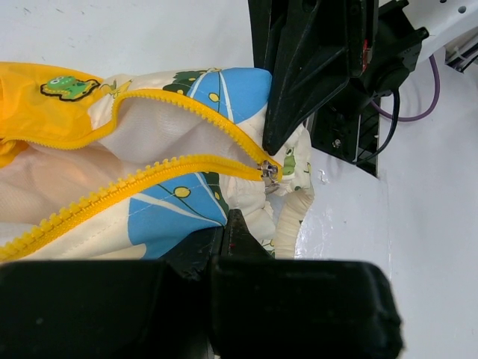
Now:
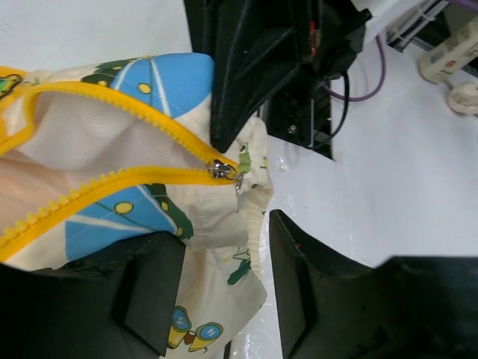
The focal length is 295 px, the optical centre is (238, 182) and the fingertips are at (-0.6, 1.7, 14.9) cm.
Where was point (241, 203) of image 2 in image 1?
[281, 207]
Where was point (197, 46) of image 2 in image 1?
[259, 62]
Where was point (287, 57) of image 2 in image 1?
[338, 72]
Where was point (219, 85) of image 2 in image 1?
[276, 97]
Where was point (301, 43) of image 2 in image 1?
[352, 60]
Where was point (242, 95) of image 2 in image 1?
[294, 106]
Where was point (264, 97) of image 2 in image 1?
[313, 108]
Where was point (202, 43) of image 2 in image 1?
[264, 59]
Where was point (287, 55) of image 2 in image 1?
[339, 70]
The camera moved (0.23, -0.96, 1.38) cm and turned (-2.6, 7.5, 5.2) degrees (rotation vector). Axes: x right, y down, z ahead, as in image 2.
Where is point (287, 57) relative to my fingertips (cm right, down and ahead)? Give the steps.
In image 1: (338, 72)
Lens distortion: small
Without the rotation = (338, 72) rotated by (2.6, -7.5, -5.2) degrees = (287, 54)
Parallax in y = 54 - 57 = -3 px, too small to triangulate
Estimated depth ≈ 17.3 cm
Right of the camera = (x - centre x) × depth / focal length = (287 - 238) × 17.3 / 295 = 2.9 cm
Down from the camera = (y - centre y) × depth / focal length = (57 - 182) × 17.3 / 295 = -7.3 cm
Offset = (right, down, depth) - fingertips = (2.9, -7.3, 17.3) - (-0.6, 1.7, 14.9) = (3.5, -9.0, 2.4) cm
Would the fingertips close on that exact spot? no
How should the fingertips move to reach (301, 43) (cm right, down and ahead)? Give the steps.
In image 1: (352, 60)
Lens distortion: small
Without the rotation = (352, 60) rotated by (2.6, -7.5, -5.2) degrees = (300, 41)
Parallax in y = 41 - 43 = -2 px, too small to triangulate
Estimated depth ≈ 17.1 cm
Right of the camera = (x - centre x) × depth / focal length = (301 - 238) × 17.1 / 295 = 3.7 cm
Down from the camera = (y - centre y) × depth / focal length = (43 - 182) × 17.1 / 295 = -8.1 cm
Offset = (right, down, depth) - fingertips = (3.7, -8.1, 17.1) - (-0.6, 1.7, 14.9) = (4.3, -9.8, 2.2) cm
Would the fingertips close on that exact spot? no
